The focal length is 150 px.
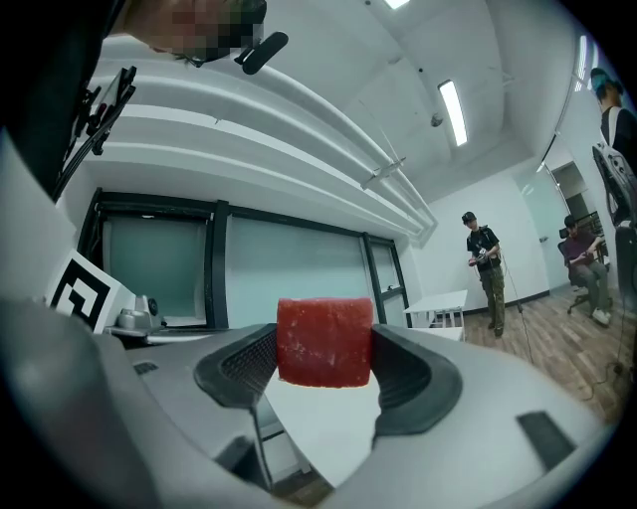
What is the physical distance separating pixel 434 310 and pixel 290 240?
145.5cm

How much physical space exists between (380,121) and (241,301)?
2.848m

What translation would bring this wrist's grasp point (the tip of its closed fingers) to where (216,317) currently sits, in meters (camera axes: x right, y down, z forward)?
(-0.576, 0.305, 0.600)

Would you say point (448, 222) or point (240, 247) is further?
point (448, 222)

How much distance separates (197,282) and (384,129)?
3038 mm

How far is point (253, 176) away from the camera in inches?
32.98

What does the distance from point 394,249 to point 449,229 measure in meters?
1.452

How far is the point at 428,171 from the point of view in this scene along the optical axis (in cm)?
284.0

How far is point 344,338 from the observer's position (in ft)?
0.278

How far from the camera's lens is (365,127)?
1798 millimetres

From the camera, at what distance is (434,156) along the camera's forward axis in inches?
95.06

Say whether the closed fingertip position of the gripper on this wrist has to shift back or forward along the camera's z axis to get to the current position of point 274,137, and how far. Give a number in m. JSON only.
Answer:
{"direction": "forward", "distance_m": 0.625}

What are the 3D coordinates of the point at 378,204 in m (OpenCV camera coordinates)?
(0.693, -0.594, 1.702)

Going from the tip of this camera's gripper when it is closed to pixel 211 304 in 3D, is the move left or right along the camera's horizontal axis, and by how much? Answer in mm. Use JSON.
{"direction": "left", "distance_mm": 619}

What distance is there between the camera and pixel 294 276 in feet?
3.985

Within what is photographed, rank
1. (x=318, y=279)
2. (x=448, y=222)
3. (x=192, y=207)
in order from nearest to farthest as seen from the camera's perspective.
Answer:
1. (x=192, y=207)
2. (x=318, y=279)
3. (x=448, y=222)

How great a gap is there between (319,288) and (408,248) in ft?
5.997

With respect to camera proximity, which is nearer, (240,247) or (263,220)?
(240,247)

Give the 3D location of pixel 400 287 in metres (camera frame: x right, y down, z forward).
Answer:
(1.329, 0.573, 2.320)

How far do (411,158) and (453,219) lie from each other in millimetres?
1518

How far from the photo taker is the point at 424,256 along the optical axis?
298.7cm

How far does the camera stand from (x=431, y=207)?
112.61 inches

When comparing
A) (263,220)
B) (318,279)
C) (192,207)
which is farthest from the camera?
(318,279)

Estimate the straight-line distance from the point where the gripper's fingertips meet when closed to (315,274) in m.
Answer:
1.260

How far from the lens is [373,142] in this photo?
34.83 inches

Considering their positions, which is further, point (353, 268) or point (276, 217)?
point (353, 268)

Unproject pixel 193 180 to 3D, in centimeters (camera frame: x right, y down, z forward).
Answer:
(-73.1, -42.1, 66.3)
